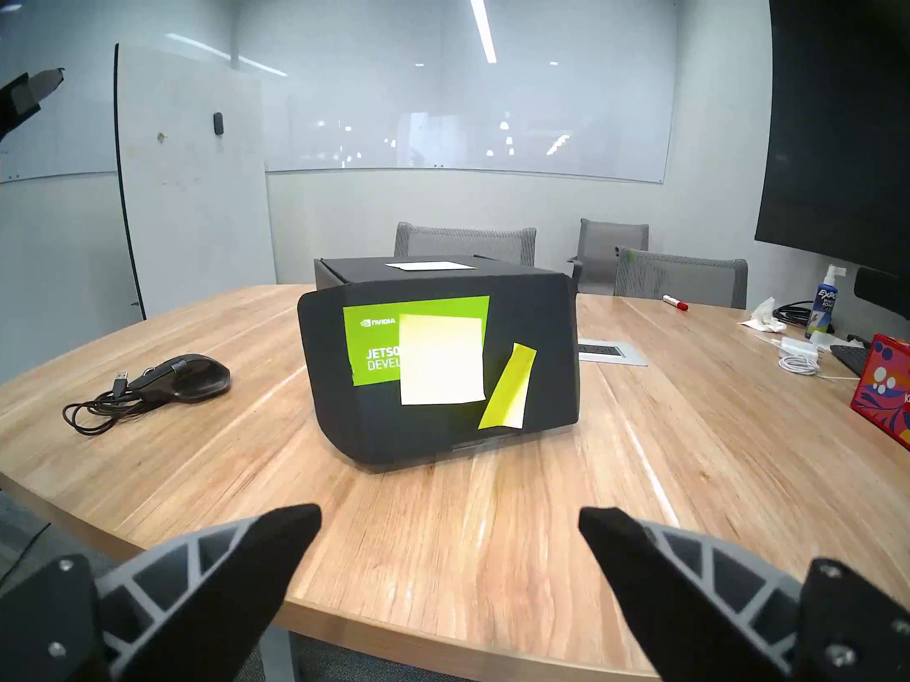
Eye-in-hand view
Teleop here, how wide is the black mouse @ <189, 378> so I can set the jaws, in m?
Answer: I'd estimate 0.05 meters.
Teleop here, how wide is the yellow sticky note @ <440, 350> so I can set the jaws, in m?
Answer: I'd estimate 0.07 meters.
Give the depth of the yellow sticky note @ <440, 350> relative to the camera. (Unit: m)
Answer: It's roughly 0.35 meters from the lens.
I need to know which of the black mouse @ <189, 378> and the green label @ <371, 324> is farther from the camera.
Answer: The black mouse is further.
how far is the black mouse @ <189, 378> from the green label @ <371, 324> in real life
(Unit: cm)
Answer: They're about 29 centimeters apart.
